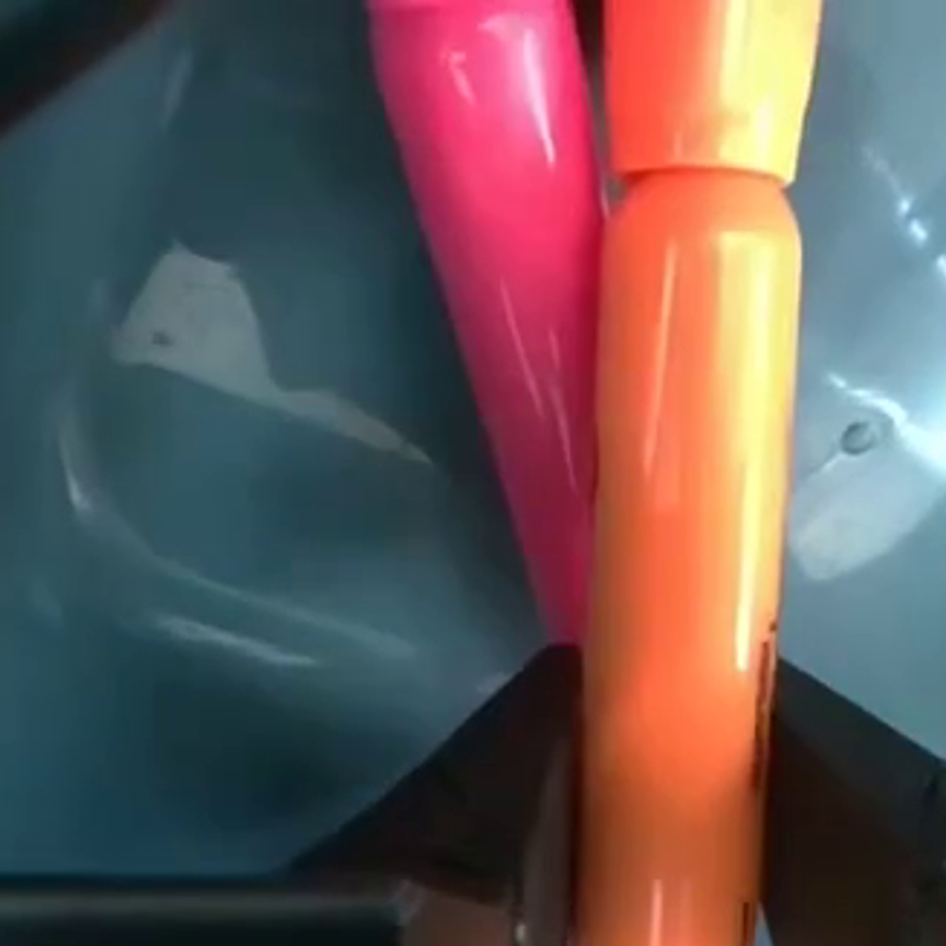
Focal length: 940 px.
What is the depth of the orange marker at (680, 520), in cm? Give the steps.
True size ≈ 1.7 cm
Edges: (598, 517), (786, 524)
Apparent size = √((786 − 598)² + (524 − 517)²) = 188 px
Depth = focal length × true size / apparent size = 940 × 1.7 / 188 = 8.5 cm
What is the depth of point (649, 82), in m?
0.08
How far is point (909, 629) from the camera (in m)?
0.15
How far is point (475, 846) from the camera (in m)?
0.06
